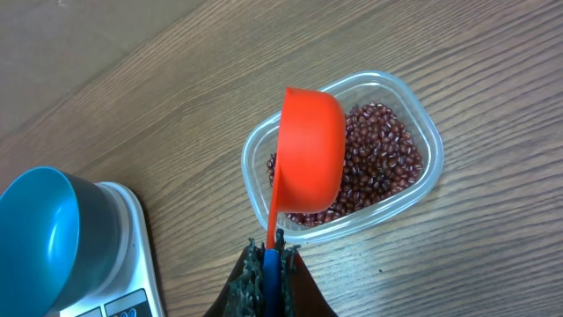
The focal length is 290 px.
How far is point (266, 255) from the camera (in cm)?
8.5
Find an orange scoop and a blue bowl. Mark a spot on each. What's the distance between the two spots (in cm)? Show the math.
Orange scoop: at (311, 139), depth ≈ 11.5 cm
Blue bowl: at (59, 224), depth ≈ 38.1 cm
Gap across the image ≈ 32.4 cm
Depth gap = 38.1 − 11.5 = 26.6 cm
Total distance = √(gap across the image² + depth gap²) = √(32.4² + 26.6²) = 41.9 cm
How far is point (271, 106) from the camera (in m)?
0.354
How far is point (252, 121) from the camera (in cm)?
35.9
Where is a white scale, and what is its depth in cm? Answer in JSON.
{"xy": [124, 298], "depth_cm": 34.2}
